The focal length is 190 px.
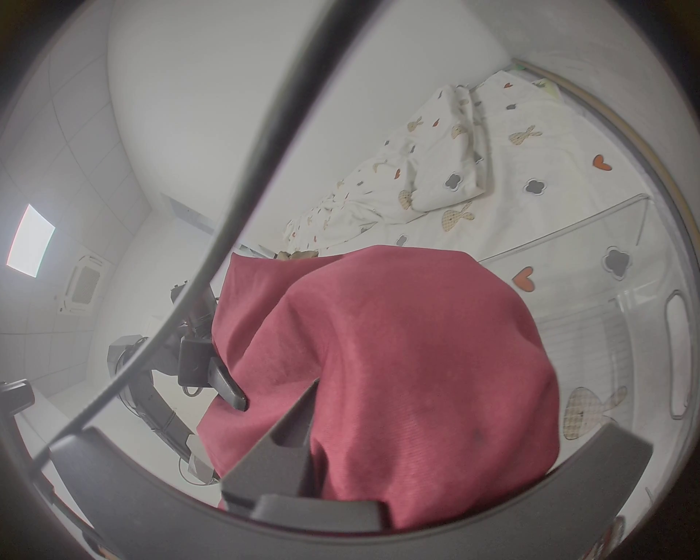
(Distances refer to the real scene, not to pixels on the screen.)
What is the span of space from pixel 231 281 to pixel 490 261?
1.164 feet

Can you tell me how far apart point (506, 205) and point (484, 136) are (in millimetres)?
270

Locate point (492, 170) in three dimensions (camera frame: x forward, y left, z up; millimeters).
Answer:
(321, -319, 245)

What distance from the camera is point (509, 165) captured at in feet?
0.94

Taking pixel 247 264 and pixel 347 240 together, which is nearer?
pixel 247 264

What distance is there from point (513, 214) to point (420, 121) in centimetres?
66.6

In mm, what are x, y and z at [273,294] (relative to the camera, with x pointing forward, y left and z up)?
(128, 53, -10)

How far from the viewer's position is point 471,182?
31.2 centimetres

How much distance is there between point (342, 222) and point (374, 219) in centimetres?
21.8

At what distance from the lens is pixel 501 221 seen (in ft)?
0.90

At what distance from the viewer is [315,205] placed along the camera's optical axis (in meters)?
1.50

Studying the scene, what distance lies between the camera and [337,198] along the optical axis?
1.09 meters

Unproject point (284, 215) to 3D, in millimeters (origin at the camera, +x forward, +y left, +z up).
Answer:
(1743, 632, 633)

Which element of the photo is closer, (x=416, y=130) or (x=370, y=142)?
(x=416, y=130)

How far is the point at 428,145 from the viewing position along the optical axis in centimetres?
50.5

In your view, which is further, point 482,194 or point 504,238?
point 482,194

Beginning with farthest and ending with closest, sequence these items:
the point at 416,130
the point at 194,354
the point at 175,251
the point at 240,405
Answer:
the point at 175,251
the point at 416,130
the point at 194,354
the point at 240,405

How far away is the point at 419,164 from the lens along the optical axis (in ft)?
1.57

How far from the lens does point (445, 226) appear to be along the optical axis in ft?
1.28

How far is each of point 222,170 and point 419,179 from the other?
5.463 feet

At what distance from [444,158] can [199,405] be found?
3.68 m

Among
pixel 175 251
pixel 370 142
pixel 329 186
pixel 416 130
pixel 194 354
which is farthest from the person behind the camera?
pixel 175 251

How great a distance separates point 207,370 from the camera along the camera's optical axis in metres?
0.16
